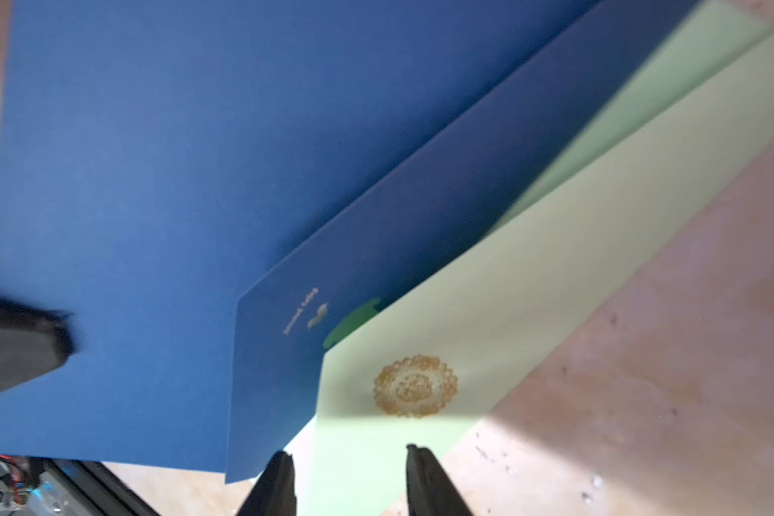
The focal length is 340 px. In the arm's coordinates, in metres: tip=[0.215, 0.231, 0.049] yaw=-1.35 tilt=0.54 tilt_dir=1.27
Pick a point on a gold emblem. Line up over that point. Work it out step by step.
Gold emblem: pixel (414, 390)
Where the gripper would land: (388, 414)
Gap right in the image ≈ 0.008 m
Gap up in the image ≈ 0.010 m
Image right, in the arm's axes = (cos(yaw), sin(yaw)) = (cos(-1.35), sin(-1.35)) = (0.219, -0.976)
Image up, in the arm's axes = (-sin(yaw), cos(yaw)) = (0.976, 0.219)
Move = gap right × image right + gap up × image up = 0.008 × (0.219, -0.976) + 0.010 × (0.976, 0.219) = (0.012, -0.006) m
Goal = tip + move = (0.215, 0.231) + (0.012, -0.006) = (0.227, 0.225) m
Distance to move = √(0.012² + (-0.006)²) = 0.013 m
Lined up before moving (within 0.02 m)? 0.013 < 0.02, so yes
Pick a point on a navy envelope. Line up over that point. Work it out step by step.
Navy envelope: pixel (207, 116)
Where the gripper would land: (388, 414)
Gap right in the image ≈ -0.029 m
Gap up in the image ≈ 0.085 m
Image right, in the arm's axes = (cos(yaw), sin(yaw)) = (cos(-1.35), sin(-1.35)) = (0.219, -0.976)
Image up, in the arm's axes = (-sin(yaw), cos(yaw)) = (0.976, 0.219)
Move = gap right × image right + gap up × image up = -0.029 × (0.219, -0.976) + 0.085 × (0.976, 0.219) = (0.077, 0.047) m
Goal = tip + move = (0.215, 0.231) + (0.077, 0.047) = (0.292, 0.278) m
Distance to move = √(0.077² + 0.047²) = 0.090 m
Lined up before moving (within 0.02 m)? 0.090 ≥ 0.02, so no
